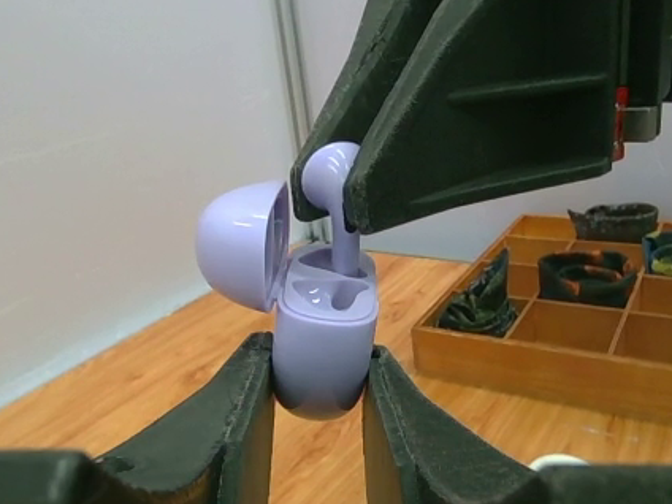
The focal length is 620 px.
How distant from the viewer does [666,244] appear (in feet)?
2.122

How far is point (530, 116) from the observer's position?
0.154m

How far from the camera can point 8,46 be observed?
2.082ft

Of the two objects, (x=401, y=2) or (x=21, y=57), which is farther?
(x=21, y=57)

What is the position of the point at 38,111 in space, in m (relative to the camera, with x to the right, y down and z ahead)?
(-0.323, -0.152, 0.668)

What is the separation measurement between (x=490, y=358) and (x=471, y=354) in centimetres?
1.8

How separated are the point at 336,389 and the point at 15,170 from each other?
653 mm

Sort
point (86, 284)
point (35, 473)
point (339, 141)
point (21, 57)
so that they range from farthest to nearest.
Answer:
point (86, 284), point (21, 57), point (339, 141), point (35, 473)

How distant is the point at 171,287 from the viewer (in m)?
0.842

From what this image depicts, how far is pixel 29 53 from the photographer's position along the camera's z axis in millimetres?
652

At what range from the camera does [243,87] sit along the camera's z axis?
0.916 meters

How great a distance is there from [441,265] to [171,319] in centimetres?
36.4

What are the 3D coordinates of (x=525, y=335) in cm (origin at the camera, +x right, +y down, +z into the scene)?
(17.6, 7.8, 57.6)

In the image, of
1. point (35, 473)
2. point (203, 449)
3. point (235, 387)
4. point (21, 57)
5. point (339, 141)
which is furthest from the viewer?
point (21, 57)

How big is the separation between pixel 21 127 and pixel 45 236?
12.1 cm

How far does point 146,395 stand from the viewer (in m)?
0.619

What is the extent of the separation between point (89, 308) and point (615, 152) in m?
0.691

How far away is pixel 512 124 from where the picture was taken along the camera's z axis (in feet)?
0.495

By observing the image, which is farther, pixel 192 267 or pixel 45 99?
pixel 192 267

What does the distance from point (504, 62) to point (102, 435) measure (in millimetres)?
535

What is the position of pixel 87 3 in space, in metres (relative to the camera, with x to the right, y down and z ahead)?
(-0.282, -0.281, 0.702)

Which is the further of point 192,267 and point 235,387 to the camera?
point 192,267

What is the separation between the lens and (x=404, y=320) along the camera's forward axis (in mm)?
702
